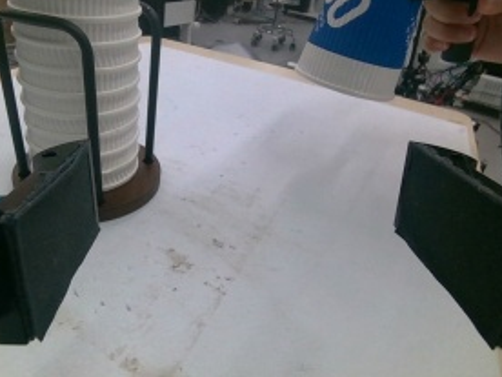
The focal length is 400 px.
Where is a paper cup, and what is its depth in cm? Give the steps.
Location: (353, 57)
Opposite edges: (325, 4), (412, 36)
Apparent span = √((412 - 325)² + (36 - 4)²) = 93 px
Physical span ≈ 6.2 cm
Depth = focal length · physical span / apparent span = 400 · 6.2 / 93 = 26.7 cm
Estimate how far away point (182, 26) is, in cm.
287.5
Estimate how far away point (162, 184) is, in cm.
30.9
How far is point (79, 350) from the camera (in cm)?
18.4
